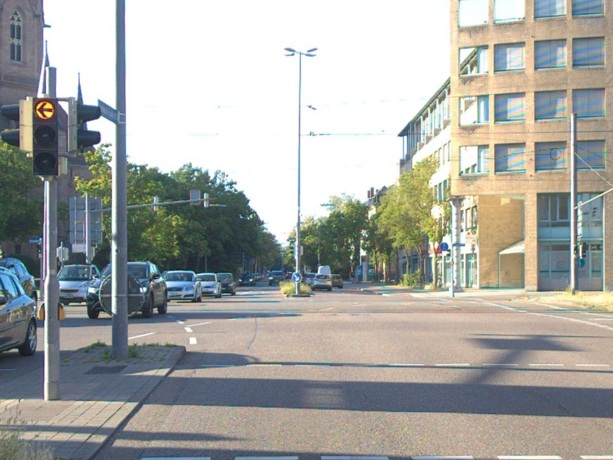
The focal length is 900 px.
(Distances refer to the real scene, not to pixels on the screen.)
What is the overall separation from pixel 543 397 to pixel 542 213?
193ft

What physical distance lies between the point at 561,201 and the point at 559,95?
28.2ft

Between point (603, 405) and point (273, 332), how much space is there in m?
10.5

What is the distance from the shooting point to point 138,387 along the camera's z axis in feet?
35.5

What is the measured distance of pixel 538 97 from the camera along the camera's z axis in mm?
65283

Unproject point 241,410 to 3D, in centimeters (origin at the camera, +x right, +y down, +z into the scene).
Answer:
(-67, 179, 923)

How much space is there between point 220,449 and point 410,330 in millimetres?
11859

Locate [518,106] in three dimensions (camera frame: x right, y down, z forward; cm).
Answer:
(1557, -861, 6564)

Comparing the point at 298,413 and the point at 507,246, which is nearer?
the point at 298,413

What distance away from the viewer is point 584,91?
64.4 m

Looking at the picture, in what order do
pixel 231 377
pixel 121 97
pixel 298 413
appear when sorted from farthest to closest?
pixel 121 97 → pixel 231 377 → pixel 298 413

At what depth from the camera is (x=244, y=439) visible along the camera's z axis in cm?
773

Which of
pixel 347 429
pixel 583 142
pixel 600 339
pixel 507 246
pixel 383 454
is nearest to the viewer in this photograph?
pixel 383 454

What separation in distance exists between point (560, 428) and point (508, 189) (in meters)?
58.8

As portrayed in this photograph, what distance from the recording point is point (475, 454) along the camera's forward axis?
23.5 feet

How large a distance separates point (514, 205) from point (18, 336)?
217ft

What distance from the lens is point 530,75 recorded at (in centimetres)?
6527

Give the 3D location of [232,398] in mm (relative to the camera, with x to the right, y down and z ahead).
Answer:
(-825, 1786, 9904)

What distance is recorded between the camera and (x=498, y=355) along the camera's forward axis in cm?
1428

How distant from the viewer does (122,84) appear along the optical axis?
45.4 ft

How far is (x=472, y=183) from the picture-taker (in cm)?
6649

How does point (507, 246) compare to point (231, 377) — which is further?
point (507, 246)

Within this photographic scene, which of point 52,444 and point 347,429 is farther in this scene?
point 347,429
